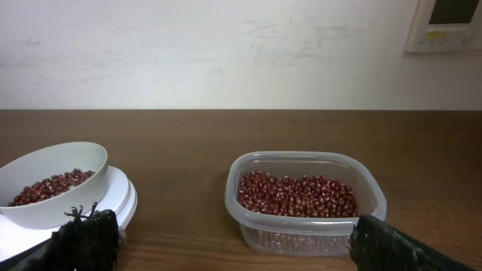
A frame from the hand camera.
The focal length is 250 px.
the scale at (19,237) vert. offset from the gripper's centerline, wrist cam	Down by 13.4 centimeters.
fingertips to the scale at (19,237) along approach axis	11.5 centimeters.
the scale at (19,237) offset left or right of the fingertips	Left by 23.3 centimeters.
the bowl at (54,160) ahead of fingertips along the approach axis	20.7 centimeters.
